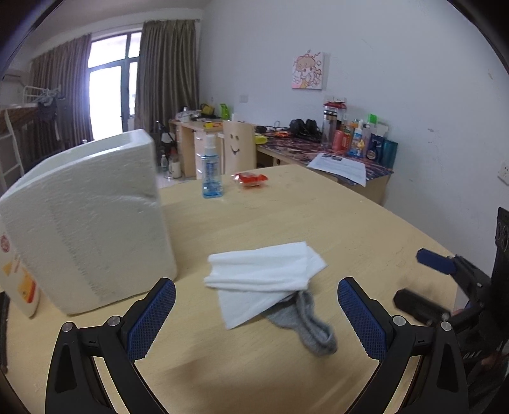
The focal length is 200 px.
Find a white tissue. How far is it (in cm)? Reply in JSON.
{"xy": [289, 265], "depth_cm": 18.7}
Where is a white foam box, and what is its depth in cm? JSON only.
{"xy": [87, 238], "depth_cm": 12.5}
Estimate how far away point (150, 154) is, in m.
0.135
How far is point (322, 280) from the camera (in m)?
0.230
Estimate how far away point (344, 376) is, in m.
0.125
